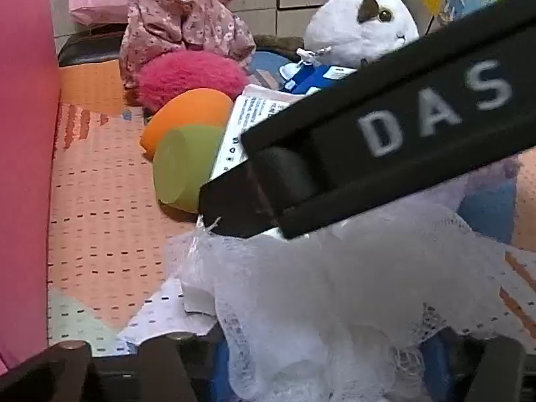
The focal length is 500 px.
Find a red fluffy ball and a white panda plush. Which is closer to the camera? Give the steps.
Red fluffy ball: pixel (164, 77), depth ≈ 28.1 cm
White panda plush: pixel (363, 24), depth ≈ 32.1 cm
Comparison: 28.1 < 32.1
Closer to the camera: red fluffy ball
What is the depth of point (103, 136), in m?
0.277
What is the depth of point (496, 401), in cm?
7.6
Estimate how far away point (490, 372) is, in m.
0.088
